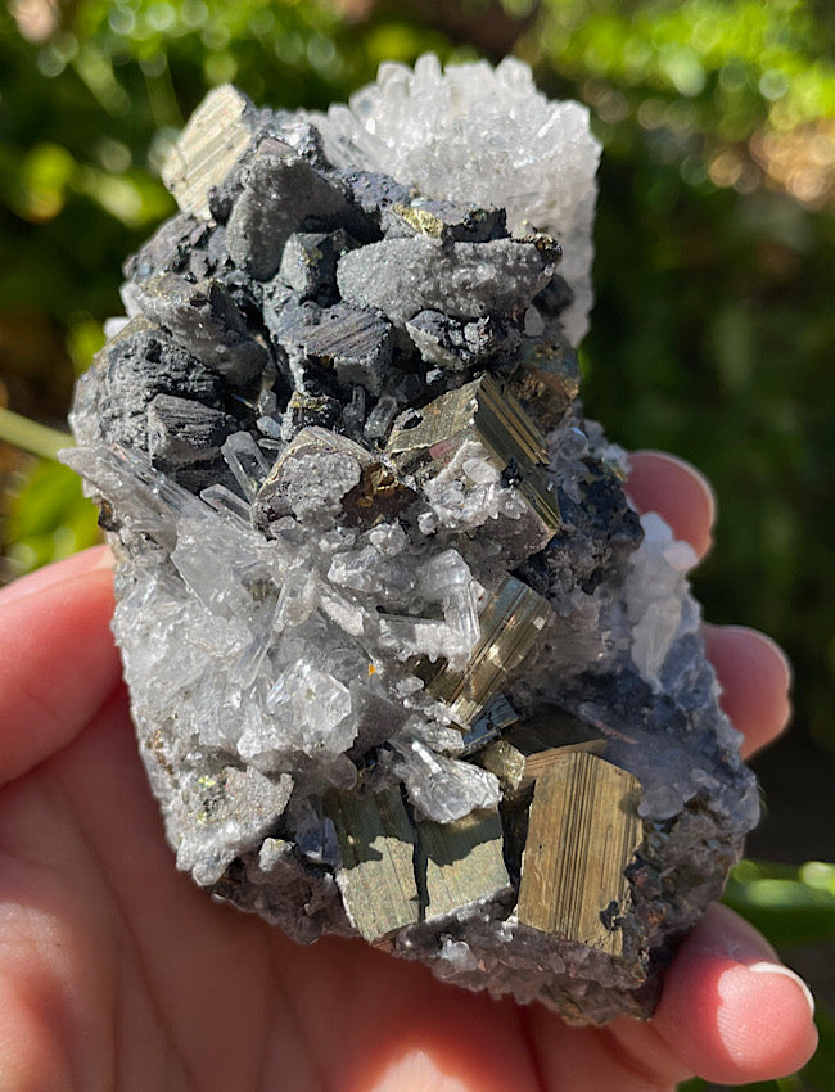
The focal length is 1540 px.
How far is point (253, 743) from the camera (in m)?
0.154
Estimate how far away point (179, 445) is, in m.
0.157
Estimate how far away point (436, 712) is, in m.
0.159
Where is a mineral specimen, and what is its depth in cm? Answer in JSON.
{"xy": [405, 550], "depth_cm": 15.5}
